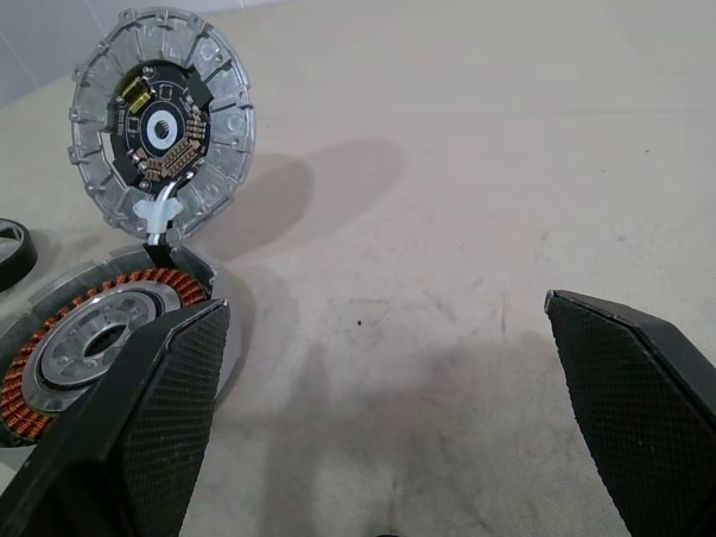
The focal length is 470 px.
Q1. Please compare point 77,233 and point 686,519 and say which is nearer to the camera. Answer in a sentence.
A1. Point 686,519 is closer to the camera.

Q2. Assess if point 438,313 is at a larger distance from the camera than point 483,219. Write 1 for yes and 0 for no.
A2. 0

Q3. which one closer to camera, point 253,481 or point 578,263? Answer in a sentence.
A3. Point 253,481 is closer.

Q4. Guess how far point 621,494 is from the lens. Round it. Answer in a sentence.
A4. It's about 0.08 meters away.

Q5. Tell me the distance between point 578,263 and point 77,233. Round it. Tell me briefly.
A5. About 0.29 meters.

